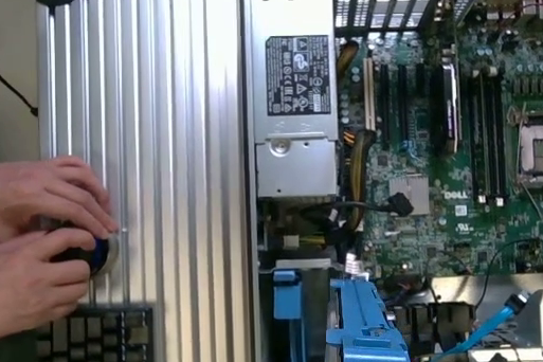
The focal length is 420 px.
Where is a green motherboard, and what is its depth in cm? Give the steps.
Position in the image: (460, 228)
Edges: (472, 25), (487, 267)
Span in pixels = √((487 - 472)² + (267 - 25)²) = 242 px
Actual span ≈ 28.2 cm
Distance = focal length × actual span / span in pixels = 420 × 28.2 / 242 = 48.9 cm
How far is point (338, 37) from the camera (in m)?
0.483
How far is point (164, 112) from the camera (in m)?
0.503
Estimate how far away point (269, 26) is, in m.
0.330
